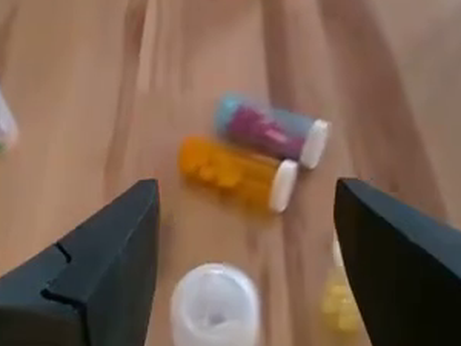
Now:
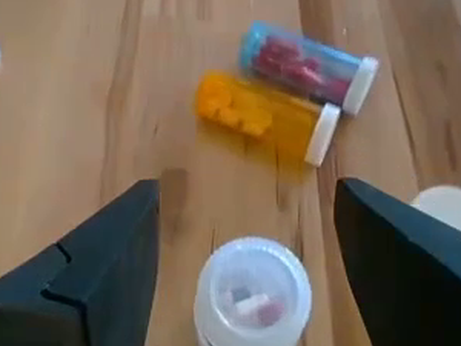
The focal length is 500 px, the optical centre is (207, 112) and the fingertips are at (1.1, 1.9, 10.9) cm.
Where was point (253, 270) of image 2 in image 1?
[217, 290]
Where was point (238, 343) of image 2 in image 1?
out of view
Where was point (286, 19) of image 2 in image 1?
[255, 89]
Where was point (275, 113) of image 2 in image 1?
[245, 168]
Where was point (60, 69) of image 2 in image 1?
[66, 139]
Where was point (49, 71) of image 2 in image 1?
[57, 140]
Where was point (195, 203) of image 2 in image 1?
[180, 246]
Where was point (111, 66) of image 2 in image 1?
[109, 135]
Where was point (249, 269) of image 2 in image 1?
[215, 289]
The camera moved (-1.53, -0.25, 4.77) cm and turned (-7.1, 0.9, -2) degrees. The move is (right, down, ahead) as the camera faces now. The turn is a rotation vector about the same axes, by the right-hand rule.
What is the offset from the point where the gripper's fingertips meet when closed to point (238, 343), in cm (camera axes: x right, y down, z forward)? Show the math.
Same point in image 1: out of view, so can't triangulate
Depth by eye ≈ 13.2 cm
Right of the camera = (x − centre x) × depth / focal length = (238 − 207) × 13.2 / 500 = 0.8 cm
Down from the camera = (y − centre y) × depth / focal length = (343 − 112) × 13.2 / 500 = 6.1 cm
Offset = (right, down, depth) − fingertips = (0.8, 6.1, 13.2) − (1.1, 1.9, 10.9) = (-0.3, 4.2, 2.3) cm
Between the fingers? no
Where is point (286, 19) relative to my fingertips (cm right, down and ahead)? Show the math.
Same point in image 1: (255, 89)
Lens distortion: small
Corrected for the turn = (255, 89) rotated by (7.1, -0.9, 2) degrees = (250, 28)
Shift in x = 250 − 286 = -36 px
Pixels from centre = 250 − 207 = 43 px
Depth = (focal length × move right − pixels from centre × move ahead) / shift = (500 × (-1.53) − 43 × 4.77) / (-36) = (-765 − 205.11) / (-36) = -970.11 / (-36) = 26.9 cm
Right of the camera = (x − centre x) × depth / focal length = (286 − 207) × 26.9 / 500 = 4.3 cm
Down from the camera = (y − centre y) × depth / focal length = (19 − 112) × 26.9 / 500 = -5.0 cm
Offset = (right, down, depth) − fingertips = (4.3, -5.0, 26.9) − (1.1, 1.9, 10.9) = (3.2, -6.9, 16.0) cm
Between the fingers? no
